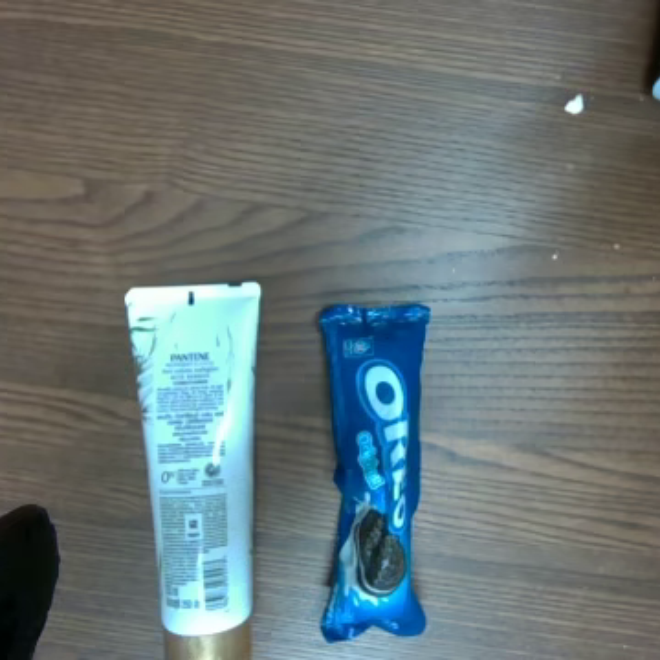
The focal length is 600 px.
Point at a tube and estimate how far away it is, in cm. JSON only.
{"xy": [195, 321], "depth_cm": 33.8}
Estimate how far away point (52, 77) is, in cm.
34.1
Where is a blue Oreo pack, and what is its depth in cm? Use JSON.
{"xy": [373, 338], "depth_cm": 32.8}
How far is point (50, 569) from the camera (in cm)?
9.5
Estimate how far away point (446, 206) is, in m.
0.350
